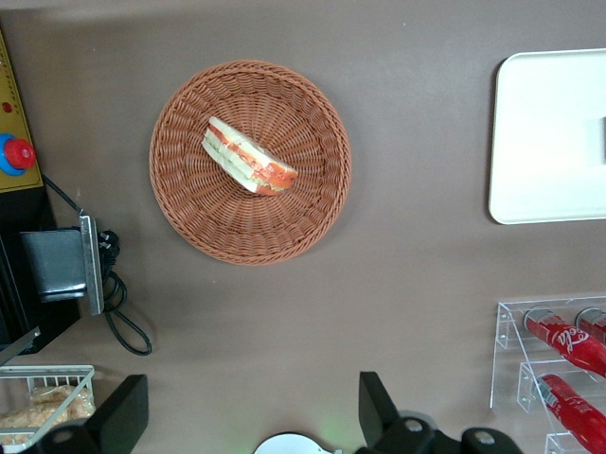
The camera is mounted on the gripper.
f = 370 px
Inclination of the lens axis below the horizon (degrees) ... 80
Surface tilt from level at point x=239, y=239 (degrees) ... 48
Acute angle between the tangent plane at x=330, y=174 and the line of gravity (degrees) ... 39
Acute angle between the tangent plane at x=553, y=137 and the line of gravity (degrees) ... 89
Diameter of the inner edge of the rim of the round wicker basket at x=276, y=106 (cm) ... 27.3
